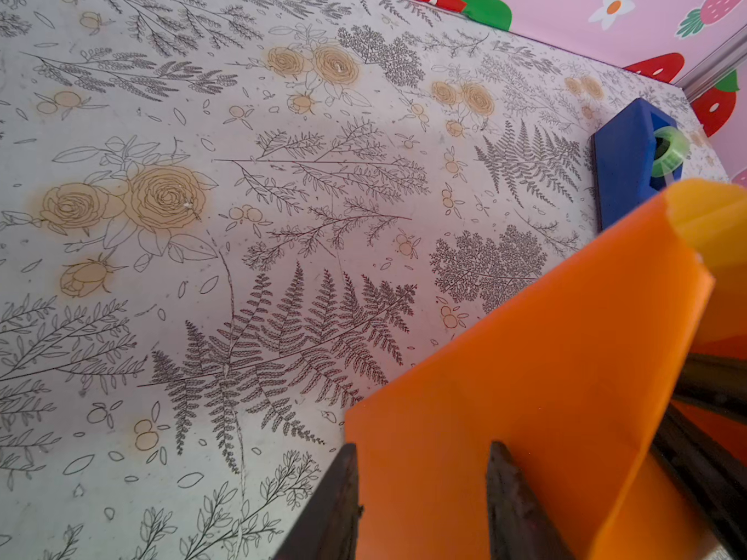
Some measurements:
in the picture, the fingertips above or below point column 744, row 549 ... Above.
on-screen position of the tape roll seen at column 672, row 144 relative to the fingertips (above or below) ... Above.
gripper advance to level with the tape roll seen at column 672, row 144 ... 30.6 centimeters.
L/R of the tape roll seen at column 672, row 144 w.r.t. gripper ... Right.
